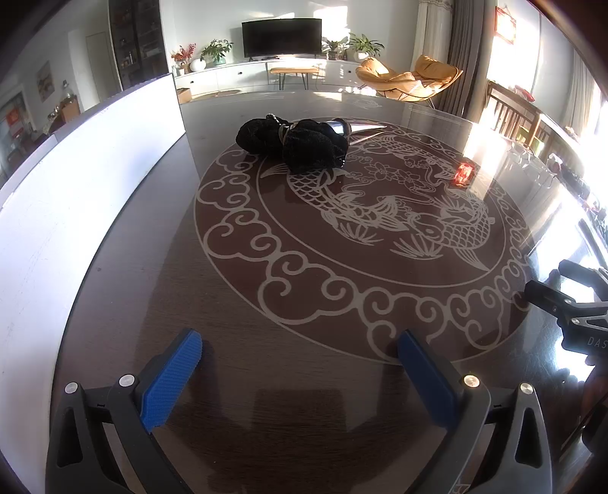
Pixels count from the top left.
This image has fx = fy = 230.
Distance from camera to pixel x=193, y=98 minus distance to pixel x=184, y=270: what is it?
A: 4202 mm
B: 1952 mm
B
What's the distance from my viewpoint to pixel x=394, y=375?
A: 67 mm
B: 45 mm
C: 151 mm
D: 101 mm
D
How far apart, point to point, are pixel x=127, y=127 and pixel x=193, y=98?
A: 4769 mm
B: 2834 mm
B
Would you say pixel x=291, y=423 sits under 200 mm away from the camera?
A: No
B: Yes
B
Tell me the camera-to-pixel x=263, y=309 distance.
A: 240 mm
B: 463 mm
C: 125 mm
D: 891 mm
C
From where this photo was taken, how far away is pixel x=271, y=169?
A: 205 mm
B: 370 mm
A
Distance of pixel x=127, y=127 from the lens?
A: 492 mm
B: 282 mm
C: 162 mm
C
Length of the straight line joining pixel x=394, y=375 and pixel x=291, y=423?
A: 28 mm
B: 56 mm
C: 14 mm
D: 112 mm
B
